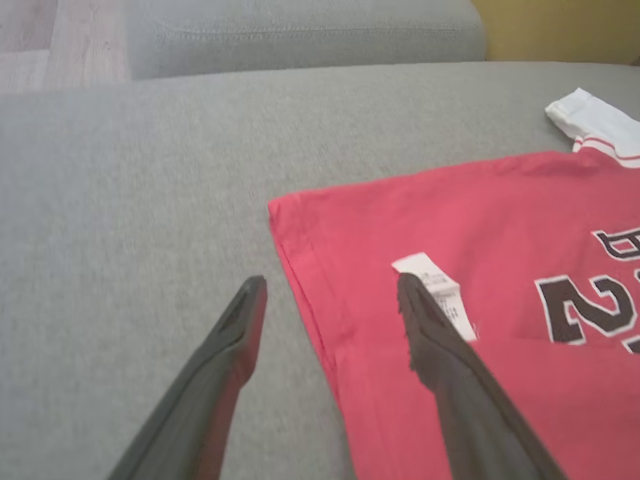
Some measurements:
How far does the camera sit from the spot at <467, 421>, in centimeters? 6.2 cm
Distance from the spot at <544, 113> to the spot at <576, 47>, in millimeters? 358 mm
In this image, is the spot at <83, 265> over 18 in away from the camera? no
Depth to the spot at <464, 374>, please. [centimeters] 6.9 cm
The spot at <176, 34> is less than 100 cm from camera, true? yes
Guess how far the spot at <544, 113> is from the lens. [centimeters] 32.9 cm
